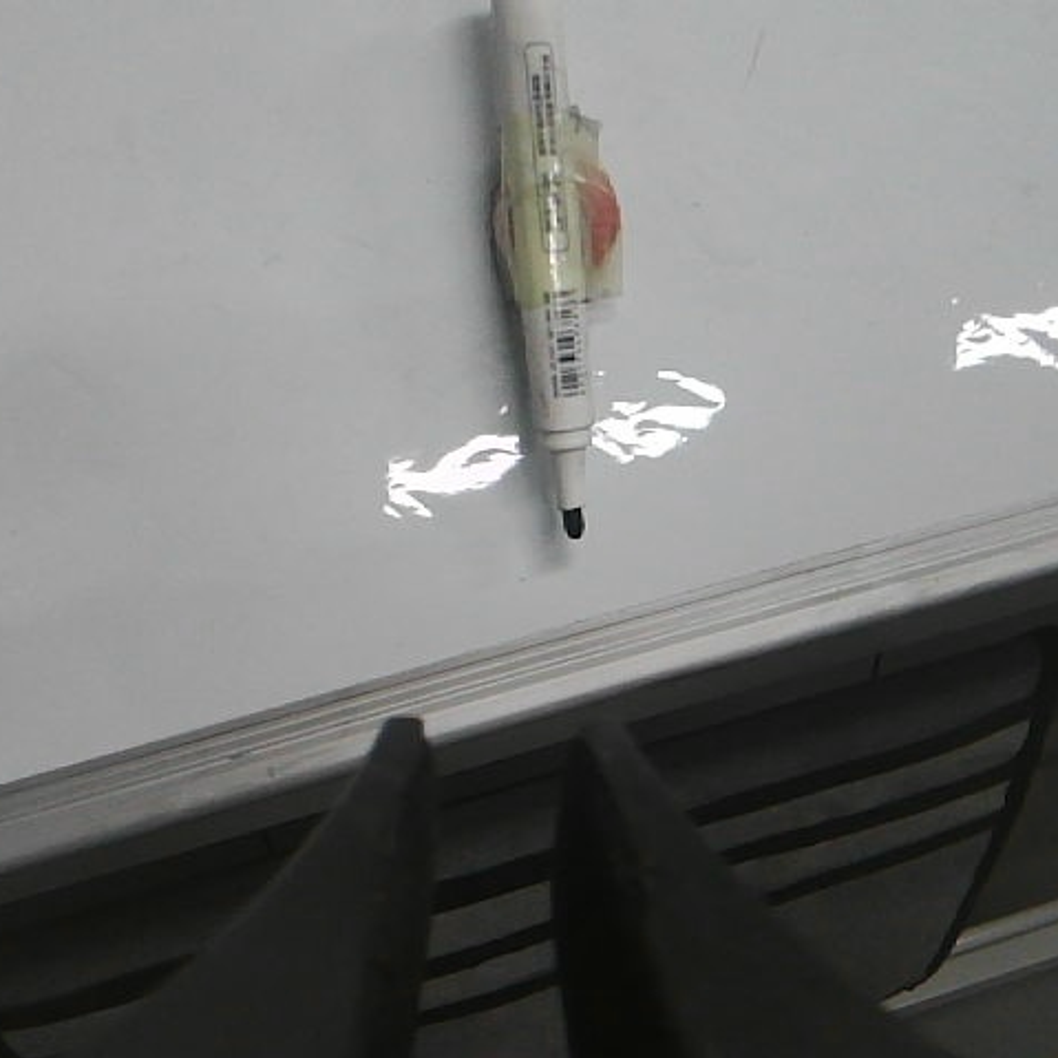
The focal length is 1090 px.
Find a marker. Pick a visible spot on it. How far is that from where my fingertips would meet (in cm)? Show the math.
Where the fingertips would meet: pixel (494, 794), depth ≈ 11.6 cm
Marker: pixel (544, 210), depth ≈ 23.7 cm
Ahead = object depth − fingertip depth = 23.7 − 11.6 = 12.1 cm
Right of the fingertips ≈ 1.0 cm
Down from the fingertips ≈ -9.3 cm
Straight-line distance = √(ahead² + right² + down²) = √(12.1² + 1.0² + (-9.3)²) = 15.3 cm
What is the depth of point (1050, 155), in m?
0.28
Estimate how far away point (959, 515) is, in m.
0.29
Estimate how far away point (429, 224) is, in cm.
25.9
